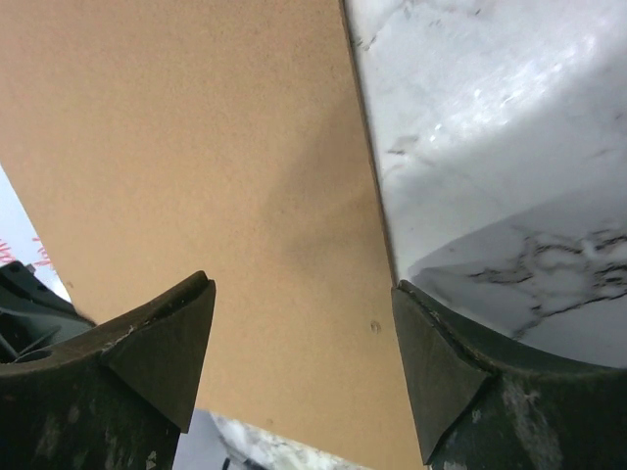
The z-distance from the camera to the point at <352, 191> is 14.9 cm.
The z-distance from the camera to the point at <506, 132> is 10.0 cm.
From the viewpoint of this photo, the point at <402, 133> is 12.5 cm away.
